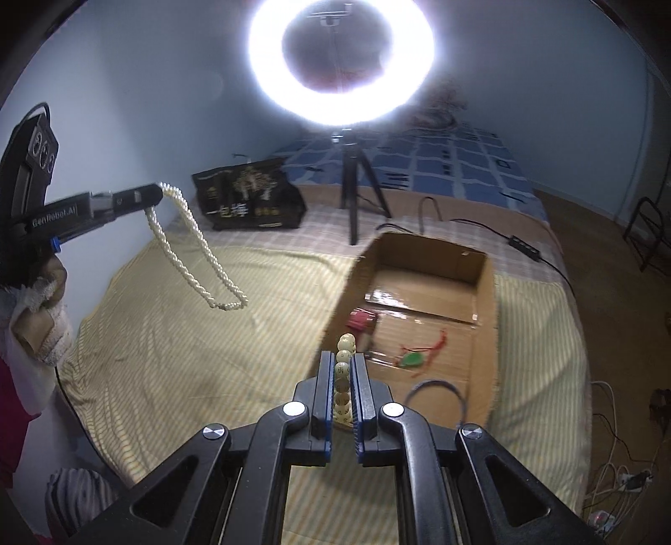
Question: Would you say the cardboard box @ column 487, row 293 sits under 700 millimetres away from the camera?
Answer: Yes

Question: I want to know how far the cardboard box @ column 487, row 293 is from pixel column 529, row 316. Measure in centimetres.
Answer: 9.5 centimetres

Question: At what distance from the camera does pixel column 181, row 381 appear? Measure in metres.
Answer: 0.306 metres

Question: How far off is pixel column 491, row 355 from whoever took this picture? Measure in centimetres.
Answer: 23.0 centimetres

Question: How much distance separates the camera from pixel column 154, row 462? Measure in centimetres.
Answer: 22.2 centimetres

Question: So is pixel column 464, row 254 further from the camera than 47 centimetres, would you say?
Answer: No

